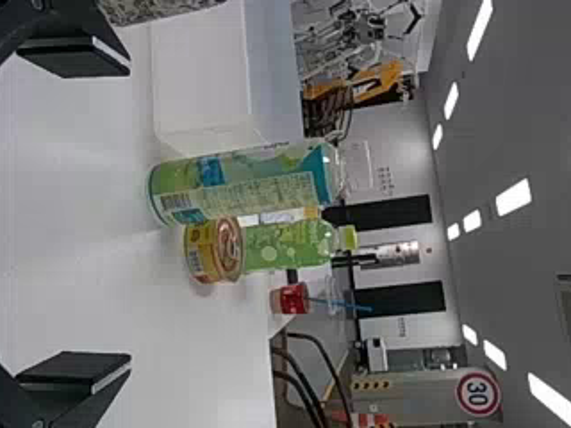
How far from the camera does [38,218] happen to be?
1.026 ft

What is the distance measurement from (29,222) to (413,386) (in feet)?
27.10

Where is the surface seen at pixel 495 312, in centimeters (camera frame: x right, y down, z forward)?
(362.5, 171.7, 641.2)

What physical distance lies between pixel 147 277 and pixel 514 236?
5611 mm

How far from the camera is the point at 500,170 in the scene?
5254mm

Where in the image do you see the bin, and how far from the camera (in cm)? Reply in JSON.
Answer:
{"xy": [200, 72], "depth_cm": 48.2}

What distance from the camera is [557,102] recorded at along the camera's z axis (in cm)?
339.7

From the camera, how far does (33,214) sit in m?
0.31

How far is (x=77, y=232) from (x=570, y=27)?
405.1 centimetres

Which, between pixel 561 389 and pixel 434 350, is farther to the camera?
pixel 434 350

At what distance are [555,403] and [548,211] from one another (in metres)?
2.30

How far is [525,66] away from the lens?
4022 millimetres

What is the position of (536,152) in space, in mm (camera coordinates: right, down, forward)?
(2738, -674, 4003)

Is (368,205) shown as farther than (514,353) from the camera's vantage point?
Yes

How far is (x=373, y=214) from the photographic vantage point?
414.91 inches

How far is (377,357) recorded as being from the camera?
9.26 meters

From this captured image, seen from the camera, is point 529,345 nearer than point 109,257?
No

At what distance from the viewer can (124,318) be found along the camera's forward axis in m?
0.40

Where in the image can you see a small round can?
[213, 250]
